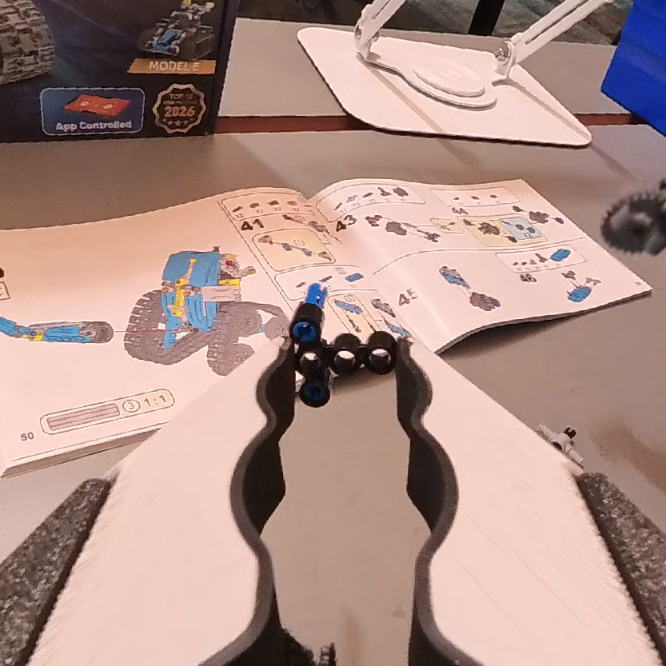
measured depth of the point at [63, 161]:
35 cm
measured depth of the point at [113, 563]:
8 cm
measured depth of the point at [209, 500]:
9 cm
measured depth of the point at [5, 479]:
21 cm
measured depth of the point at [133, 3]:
33 cm
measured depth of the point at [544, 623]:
7 cm
